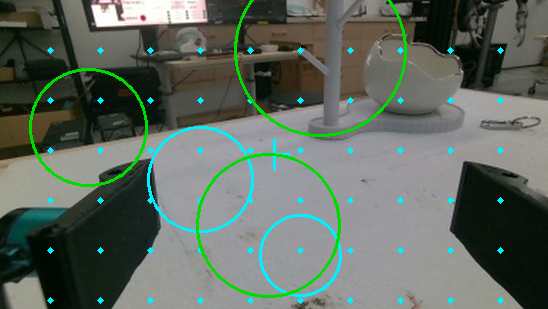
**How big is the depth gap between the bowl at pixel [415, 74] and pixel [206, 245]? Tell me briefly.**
18.5 cm behind.

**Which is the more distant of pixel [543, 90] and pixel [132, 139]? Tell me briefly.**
Pixel [543, 90] is the farther one.

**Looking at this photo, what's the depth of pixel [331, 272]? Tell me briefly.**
Looks like 18.3 cm.

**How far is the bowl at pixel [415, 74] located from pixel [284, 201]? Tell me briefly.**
roughly 26.1 cm

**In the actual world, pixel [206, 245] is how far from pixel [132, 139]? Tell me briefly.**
About 26.3 cm.

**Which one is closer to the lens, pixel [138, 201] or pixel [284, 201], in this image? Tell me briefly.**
It's pixel [138, 201].

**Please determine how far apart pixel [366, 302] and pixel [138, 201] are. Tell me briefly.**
About 13.5 cm, straight-line.

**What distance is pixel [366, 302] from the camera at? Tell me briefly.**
About 16.2 cm.

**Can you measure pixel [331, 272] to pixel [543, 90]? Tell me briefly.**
It's about 435.3 cm.

